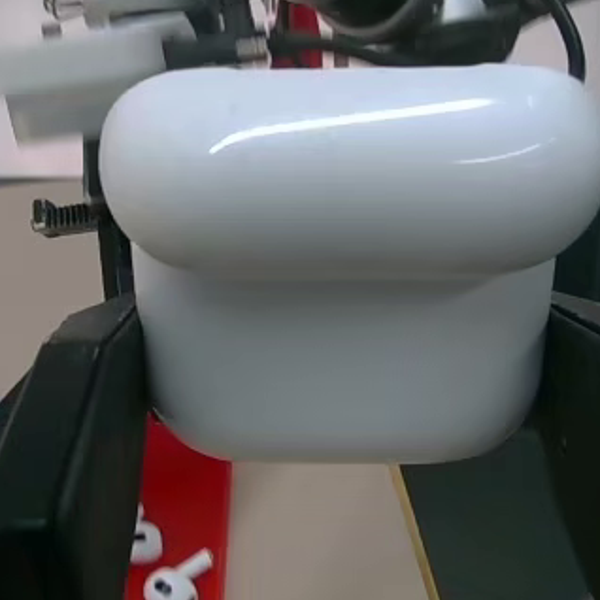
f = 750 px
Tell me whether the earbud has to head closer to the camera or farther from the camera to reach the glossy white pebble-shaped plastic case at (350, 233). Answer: Closer.
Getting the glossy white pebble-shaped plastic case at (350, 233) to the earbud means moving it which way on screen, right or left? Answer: Left.
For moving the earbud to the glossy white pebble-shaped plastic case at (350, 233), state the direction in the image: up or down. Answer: Up.
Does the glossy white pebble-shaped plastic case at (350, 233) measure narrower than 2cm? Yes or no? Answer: No.
